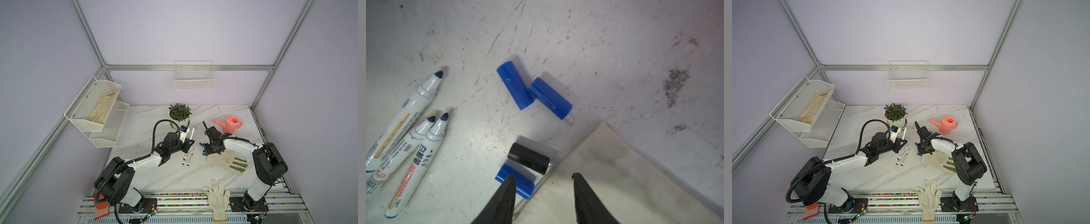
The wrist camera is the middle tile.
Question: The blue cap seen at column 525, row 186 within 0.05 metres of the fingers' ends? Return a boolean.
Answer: true

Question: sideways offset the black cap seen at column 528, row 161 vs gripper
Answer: left: 1.0 centimetres

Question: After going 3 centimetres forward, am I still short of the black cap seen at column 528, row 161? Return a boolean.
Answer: false

